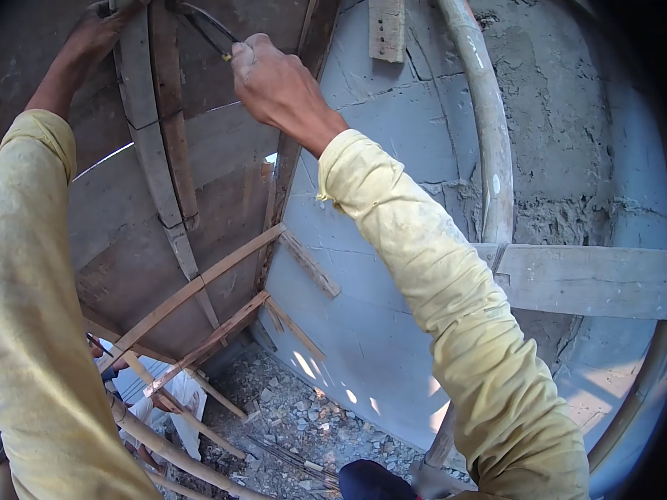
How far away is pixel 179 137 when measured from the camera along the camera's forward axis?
0.34m

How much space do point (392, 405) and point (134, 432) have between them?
1267 millimetres

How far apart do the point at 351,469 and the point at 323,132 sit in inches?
30.71

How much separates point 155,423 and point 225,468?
118.1 centimetres

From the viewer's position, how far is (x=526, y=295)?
0.764 feet

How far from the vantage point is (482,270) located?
198 millimetres

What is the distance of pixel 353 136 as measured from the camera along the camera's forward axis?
0.21m

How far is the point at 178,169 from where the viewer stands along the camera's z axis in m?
0.38

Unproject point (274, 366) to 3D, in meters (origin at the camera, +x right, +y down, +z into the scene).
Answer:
(-0.597, 1.232, 2.457)

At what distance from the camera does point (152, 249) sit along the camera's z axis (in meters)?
0.55

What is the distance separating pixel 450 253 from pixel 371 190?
0.283 ft

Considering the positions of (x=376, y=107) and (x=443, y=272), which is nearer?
(x=443, y=272)

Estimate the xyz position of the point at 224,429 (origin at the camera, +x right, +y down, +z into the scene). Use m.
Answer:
(-0.974, 1.702, 1.816)

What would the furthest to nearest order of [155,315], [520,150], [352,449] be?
[352,449] > [155,315] > [520,150]

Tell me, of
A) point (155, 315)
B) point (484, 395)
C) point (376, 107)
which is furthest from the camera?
point (155, 315)

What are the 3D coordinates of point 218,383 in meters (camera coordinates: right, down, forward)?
(-1.249, 1.502, 2.357)

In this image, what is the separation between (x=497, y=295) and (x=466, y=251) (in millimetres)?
51

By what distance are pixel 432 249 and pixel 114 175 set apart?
0.49m

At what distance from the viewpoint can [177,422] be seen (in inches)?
70.33

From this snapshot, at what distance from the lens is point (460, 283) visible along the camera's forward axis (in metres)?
0.20

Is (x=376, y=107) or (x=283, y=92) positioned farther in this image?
(x=376, y=107)

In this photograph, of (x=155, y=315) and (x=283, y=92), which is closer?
(x=283, y=92)

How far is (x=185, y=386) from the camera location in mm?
1853
